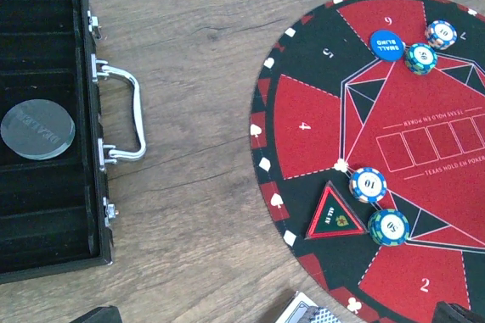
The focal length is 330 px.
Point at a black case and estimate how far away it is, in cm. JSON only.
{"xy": [57, 211], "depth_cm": 29.3}
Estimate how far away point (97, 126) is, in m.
0.312
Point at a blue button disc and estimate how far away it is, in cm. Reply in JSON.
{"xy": [386, 44], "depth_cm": 44.1}
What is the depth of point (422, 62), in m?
0.430
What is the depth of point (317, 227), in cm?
35.0
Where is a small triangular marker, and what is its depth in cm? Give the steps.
Location: (335, 219)
Edges: (331, 181), (336, 236)
Span in the image = √((336 - 331)² + (236 - 181)²) = 55 px
Real span ≈ 6.1 cm
Depth = focal length × real span / span in the image = 330 × 6.1 / 55 = 36.6 cm
